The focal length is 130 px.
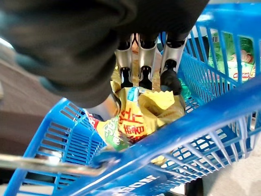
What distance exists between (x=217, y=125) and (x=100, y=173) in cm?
8.7

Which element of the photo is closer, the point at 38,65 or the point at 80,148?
the point at 38,65

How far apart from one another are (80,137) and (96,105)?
12.88 inches

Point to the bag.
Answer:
(136, 120)

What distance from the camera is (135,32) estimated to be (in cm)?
8.5

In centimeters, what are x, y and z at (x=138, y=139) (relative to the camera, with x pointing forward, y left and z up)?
(11.1, -1.2, -3.0)

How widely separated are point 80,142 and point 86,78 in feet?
1.13

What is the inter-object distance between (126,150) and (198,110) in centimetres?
5.7

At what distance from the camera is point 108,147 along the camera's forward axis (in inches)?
4.85

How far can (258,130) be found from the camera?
12.6 centimetres

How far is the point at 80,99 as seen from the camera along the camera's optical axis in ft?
0.26

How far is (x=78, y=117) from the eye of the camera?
37.0 centimetres

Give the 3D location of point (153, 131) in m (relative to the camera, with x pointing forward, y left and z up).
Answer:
(0.109, -0.025, -0.023)

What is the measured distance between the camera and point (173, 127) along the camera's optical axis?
84mm

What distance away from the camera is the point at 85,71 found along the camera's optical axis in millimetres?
62

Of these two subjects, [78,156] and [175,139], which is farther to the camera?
[78,156]

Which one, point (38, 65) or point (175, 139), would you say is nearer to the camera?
point (38, 65)

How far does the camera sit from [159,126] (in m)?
0.11
